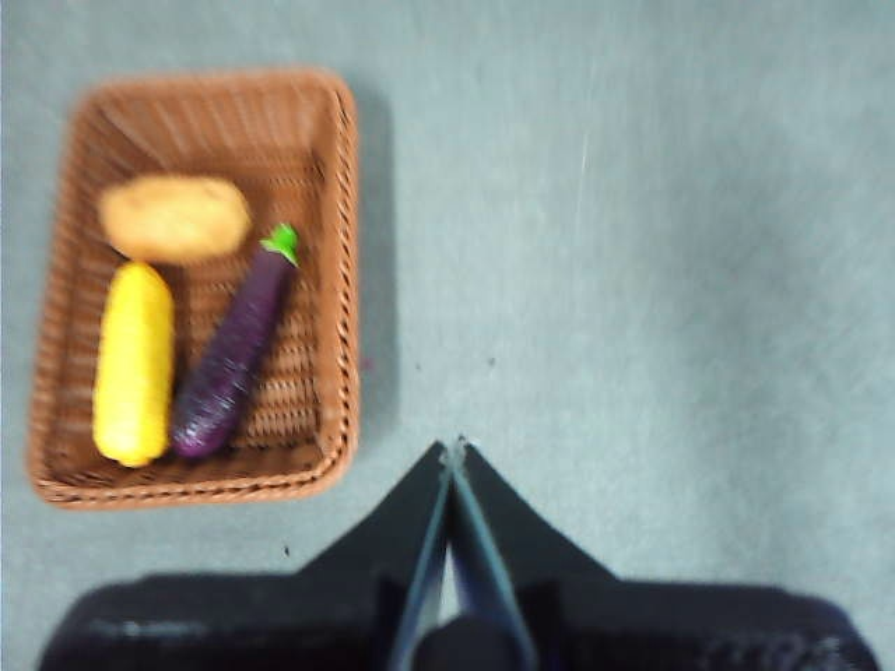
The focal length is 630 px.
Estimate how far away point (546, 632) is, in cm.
6.1
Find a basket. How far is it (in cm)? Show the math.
Position in the image: (337, 278)
Endpoints: (190, 76), (192, 504)
Size in the image = √((192 − 190)² + (504 − 76)²) = 428 px
True size ≈ 28.9 cm
Distance from the camera = focal length × true size ÷ size in the image = 630 × 28.9 ÷ 428 = 42.5 cm
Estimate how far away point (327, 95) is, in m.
0.444
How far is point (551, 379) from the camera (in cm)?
45.7
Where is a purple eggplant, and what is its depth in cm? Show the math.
Position in the image: (234, 354)
Endpoints: (185, 456), (297, 233)
Size in the image = √((297 − 185)² + (456 − 233)²) = 250 px
True size ≈ 17.3 cm
Distance from the camera = focal length × true size ÷ size in the image = 630 × 17.3 ÷ 250 = 43.6 cm
